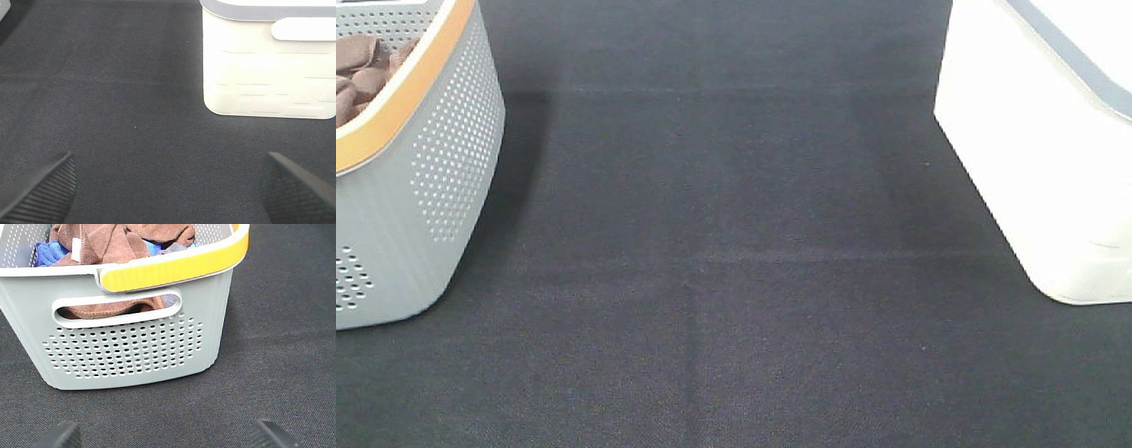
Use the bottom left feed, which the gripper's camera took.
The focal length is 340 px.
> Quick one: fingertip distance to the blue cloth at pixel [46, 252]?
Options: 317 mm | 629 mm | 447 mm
447 mm
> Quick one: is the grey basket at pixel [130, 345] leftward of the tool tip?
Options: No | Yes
Yes
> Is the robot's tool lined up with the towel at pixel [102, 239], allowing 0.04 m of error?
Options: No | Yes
No
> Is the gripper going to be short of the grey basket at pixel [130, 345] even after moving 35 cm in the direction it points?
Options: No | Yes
No
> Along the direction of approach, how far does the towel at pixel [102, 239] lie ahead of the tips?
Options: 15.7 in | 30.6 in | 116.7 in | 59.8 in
15.7 in
